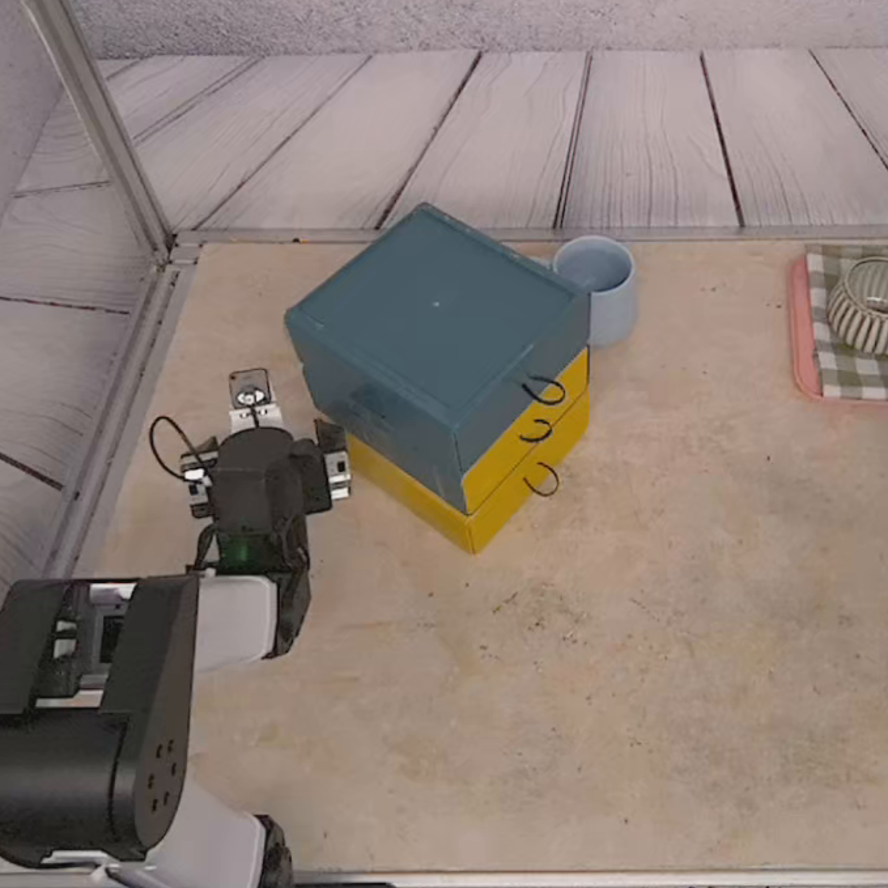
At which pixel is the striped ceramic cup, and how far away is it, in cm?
(878, 304), 114.2 cm
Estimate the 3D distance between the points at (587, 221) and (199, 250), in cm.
49.3
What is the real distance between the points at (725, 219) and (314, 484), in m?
0.638
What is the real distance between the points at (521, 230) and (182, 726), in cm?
85.1
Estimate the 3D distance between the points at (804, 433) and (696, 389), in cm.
12.6
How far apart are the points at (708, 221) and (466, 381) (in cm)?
55.3
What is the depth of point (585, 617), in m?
0.916
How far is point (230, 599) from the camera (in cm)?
66.9
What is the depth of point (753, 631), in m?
0.906
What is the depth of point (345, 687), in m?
0.878
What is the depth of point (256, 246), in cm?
124.7
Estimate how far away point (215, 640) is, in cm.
59.2
